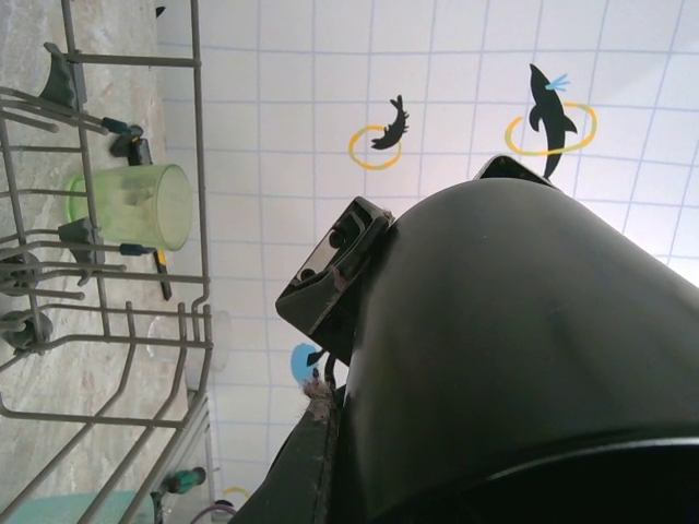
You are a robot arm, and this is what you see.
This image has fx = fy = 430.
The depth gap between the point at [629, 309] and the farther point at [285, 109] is 575 mm.
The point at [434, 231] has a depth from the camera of 111 mm.
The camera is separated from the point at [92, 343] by 435 mm.
